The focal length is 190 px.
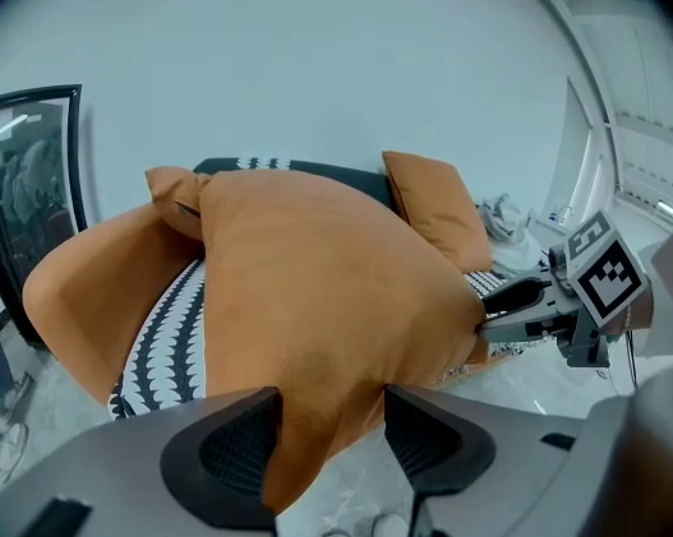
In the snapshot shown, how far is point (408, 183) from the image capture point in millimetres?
659

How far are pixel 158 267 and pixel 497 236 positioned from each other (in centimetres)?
122.1

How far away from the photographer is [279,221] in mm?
192

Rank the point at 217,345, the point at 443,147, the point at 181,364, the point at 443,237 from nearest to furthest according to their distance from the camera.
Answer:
the point at 217,345 → the point at 181,364 → the point at 443,237 → the point at 443,147

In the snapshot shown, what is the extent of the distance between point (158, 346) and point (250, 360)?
0.254 metres

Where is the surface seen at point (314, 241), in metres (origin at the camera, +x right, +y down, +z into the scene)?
(-0.019, -0.024, 0.168)

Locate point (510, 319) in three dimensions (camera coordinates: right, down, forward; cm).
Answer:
(19.2, 5.2, 16.7)

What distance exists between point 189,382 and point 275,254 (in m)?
0.217

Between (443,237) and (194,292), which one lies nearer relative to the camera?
(194,292)

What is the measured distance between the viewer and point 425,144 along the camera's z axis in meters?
0.764

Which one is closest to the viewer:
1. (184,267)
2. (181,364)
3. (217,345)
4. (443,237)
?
(217,345)

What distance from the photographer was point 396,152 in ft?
2.266

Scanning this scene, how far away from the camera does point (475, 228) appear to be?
64.8 centimetres

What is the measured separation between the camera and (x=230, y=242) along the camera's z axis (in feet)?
0.642

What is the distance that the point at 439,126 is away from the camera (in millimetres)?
735

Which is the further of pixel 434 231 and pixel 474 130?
pixel 474 130

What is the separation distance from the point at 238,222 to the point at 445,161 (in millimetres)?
997

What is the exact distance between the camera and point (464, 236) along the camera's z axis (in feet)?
2.018

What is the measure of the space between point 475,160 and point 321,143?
82.0cm

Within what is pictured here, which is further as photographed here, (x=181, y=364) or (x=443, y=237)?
(x=443, y=237)

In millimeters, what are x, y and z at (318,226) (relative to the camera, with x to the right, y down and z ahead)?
(-17, -41, 183)

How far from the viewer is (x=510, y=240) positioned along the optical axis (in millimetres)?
722

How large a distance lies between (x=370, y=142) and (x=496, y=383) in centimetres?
103.2
